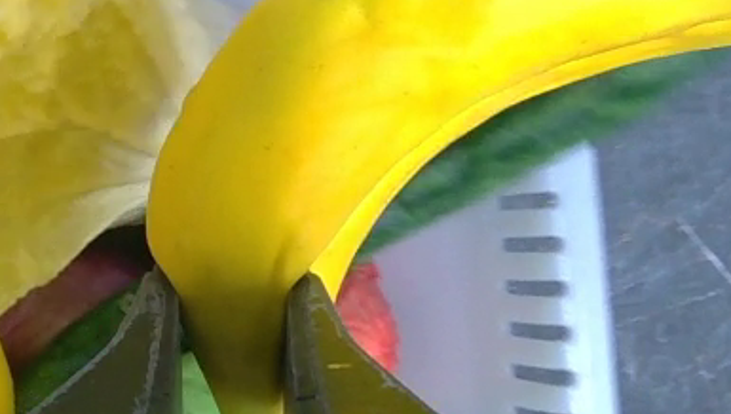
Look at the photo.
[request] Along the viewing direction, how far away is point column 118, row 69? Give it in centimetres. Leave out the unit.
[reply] 16
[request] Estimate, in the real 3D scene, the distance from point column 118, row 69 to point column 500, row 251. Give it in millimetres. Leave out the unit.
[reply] 119
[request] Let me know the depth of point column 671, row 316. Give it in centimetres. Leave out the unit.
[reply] 47
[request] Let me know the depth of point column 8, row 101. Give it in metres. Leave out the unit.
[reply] 0.14
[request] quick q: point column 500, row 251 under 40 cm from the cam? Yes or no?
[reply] yes
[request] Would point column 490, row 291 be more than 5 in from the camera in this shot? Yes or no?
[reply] yes
